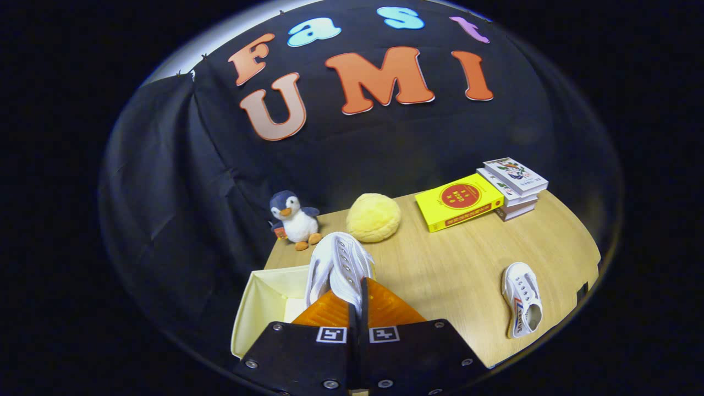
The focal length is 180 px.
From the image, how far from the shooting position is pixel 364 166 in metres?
0.713

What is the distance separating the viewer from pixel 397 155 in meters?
0.667

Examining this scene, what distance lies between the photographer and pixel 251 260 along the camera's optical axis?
0.858 meters

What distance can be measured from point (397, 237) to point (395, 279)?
0.485 feet

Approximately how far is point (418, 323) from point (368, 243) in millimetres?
453

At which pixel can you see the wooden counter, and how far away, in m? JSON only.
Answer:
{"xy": [456, 269], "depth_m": 0.352}

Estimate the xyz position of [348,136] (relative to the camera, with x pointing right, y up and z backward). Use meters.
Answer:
(-0.038, 0.299, -0.644)

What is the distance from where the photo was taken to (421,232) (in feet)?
1.601

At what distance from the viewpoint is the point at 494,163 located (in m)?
0.533

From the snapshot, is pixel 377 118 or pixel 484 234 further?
pixel 377 118

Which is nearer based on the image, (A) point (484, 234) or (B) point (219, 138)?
(A) point (484, 234)

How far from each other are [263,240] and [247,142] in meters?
0.617

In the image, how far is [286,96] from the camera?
55.0cm

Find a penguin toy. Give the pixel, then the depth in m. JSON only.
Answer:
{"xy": [294, 219], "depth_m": 0.554}

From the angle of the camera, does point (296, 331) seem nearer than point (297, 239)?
Yes

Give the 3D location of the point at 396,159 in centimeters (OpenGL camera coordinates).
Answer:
(14.8, 20.6, -67.7)

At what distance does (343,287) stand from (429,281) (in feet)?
1.066

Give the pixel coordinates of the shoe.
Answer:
(340, 267)

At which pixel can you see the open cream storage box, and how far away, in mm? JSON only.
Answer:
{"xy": [258, 308], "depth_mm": 281}

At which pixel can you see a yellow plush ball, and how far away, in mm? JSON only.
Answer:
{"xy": [373, 217], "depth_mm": 475}

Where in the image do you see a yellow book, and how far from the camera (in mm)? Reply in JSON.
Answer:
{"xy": [459, 204], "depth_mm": 468}

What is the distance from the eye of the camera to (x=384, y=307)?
0.095m

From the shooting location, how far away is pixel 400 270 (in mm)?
407
